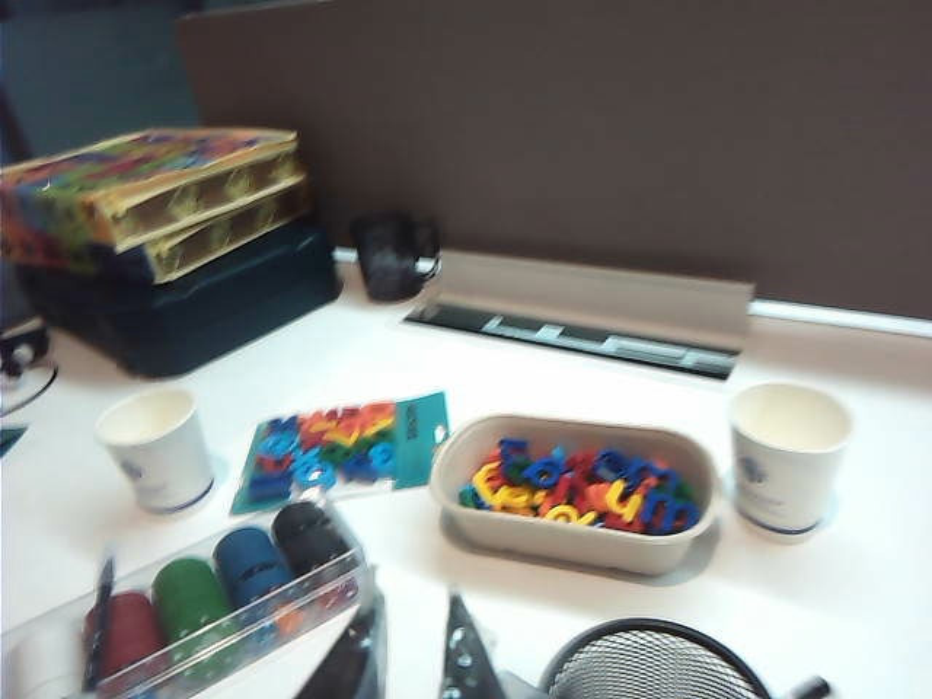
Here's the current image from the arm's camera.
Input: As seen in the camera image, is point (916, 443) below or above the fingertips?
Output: above
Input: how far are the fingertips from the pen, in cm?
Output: 38.6
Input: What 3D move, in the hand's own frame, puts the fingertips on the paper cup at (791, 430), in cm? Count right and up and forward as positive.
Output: (21.1, -19.3, 28.6)
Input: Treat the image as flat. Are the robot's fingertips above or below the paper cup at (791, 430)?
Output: below
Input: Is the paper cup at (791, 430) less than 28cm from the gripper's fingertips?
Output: no
